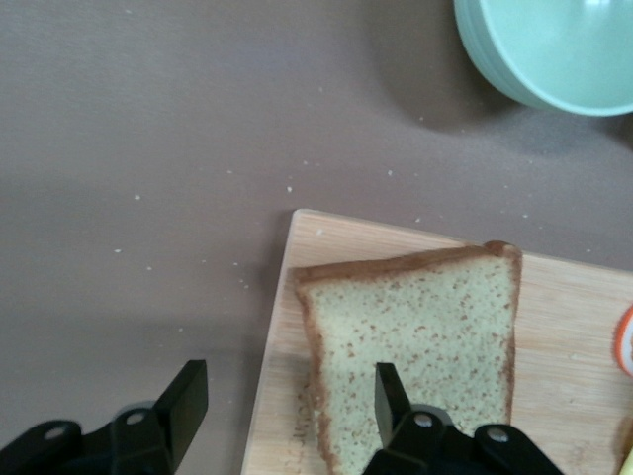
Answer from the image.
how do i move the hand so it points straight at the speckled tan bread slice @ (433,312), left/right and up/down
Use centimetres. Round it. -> right 7 and up 2
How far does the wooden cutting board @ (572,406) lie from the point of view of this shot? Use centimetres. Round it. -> 24
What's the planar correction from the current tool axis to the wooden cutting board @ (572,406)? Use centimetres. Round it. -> right 17 and down 5
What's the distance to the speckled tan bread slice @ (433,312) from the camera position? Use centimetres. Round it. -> 19
